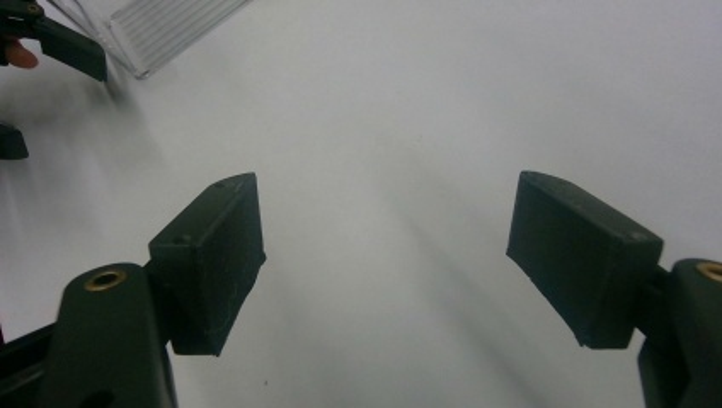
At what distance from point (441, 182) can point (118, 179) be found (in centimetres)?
20.6

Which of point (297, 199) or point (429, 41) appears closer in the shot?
point (297, 199)

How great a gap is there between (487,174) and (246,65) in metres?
0.18

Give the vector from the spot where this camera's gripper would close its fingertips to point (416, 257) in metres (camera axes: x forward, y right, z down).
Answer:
(0.057, 0.017, 0.018)

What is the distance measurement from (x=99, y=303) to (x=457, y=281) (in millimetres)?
132

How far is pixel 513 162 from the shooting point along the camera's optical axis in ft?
0.58

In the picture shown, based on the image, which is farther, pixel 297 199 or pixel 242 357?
pixel 297 199

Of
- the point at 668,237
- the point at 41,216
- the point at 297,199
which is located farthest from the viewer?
the point at 41,216

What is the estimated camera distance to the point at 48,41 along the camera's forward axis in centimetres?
22.8

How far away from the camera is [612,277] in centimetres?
7.0

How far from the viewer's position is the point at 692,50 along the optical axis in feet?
0.58

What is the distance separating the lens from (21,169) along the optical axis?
27.1 centimetres

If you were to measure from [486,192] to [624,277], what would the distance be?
4.21 inches

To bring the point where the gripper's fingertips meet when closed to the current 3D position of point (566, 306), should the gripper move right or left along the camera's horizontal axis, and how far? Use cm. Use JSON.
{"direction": "right", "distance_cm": 3.7}

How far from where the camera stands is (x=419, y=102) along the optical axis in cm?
20.5

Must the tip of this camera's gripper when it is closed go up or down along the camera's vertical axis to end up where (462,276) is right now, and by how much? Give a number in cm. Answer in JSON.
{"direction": "down", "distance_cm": 2.5}

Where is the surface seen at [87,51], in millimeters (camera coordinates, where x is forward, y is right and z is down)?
(230, -171, -95)

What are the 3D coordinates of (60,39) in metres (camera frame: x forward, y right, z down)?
(0.226, -0.184, -0.101)

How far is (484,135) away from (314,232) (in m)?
0.10

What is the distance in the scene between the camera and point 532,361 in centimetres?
14.2

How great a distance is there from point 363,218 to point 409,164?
37mm

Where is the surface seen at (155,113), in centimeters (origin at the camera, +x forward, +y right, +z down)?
(25.7, -14.3, -6.3)

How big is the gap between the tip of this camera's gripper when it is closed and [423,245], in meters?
0.06

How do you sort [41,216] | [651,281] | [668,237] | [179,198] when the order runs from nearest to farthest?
[651,281]
[668,237]
[179,198]
[41,216]

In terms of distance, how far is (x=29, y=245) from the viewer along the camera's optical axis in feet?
0.78

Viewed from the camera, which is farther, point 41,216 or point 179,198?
point 41,216

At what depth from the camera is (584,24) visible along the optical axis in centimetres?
19.9
